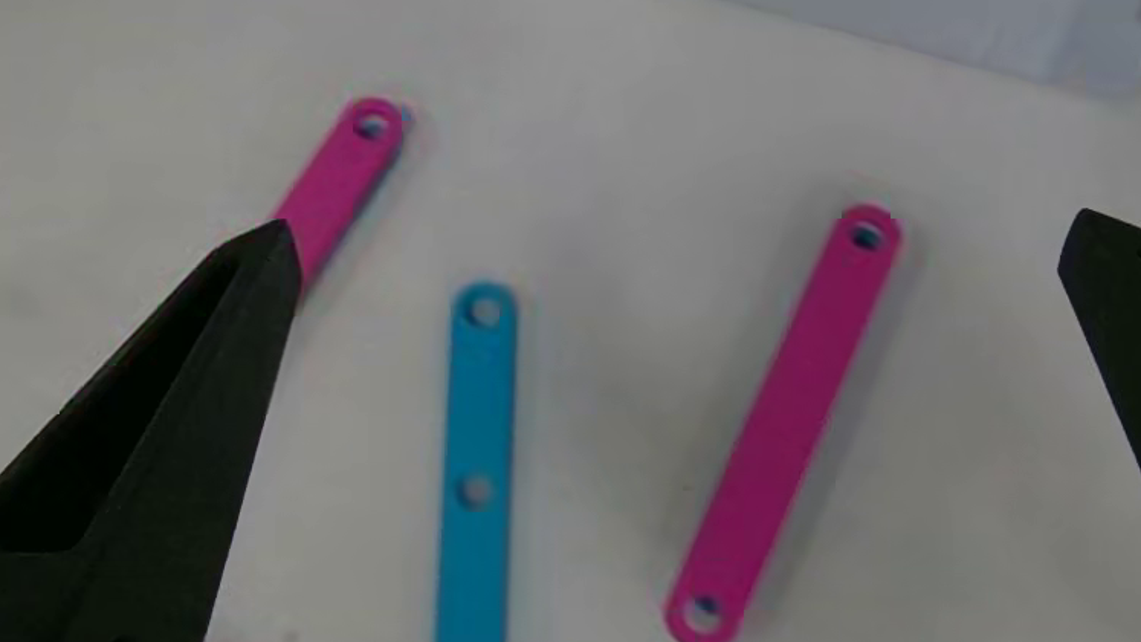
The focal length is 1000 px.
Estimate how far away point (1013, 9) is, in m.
0.30
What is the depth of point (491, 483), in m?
0.28
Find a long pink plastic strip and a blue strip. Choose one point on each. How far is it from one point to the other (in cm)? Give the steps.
Long pink plastic strip: pixel (776, 442), depth ≈ 26.7 cm
Blue strip: pixel (471, 590), depth ≈ 26.4 cm
Difference in the image plane ≈ 9.0 cm
Depth difference = 26.7 - 26.4 = 0.3 cm
Total distance = √(difference in the image plane² + depth difference²) = √(9.0² + 0.3²) = 9.0 cm
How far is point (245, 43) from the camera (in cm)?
32.9
